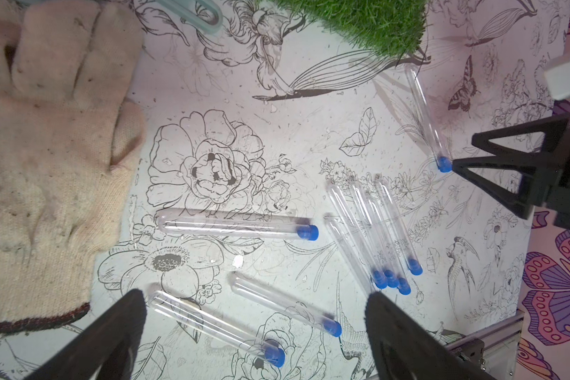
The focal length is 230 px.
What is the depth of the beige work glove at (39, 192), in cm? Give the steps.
Real size ≈ 19.9 cm
Edge pixels: (39, 4), (39, 329)
Size in pixels = 329 - 4 = 325 px
Depth = focal length × real size / size in pixels = 230 × 19.9 / 325 = 14.1 cm
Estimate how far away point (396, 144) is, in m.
0.312
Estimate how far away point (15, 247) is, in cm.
15.3
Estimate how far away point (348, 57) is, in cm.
26.3
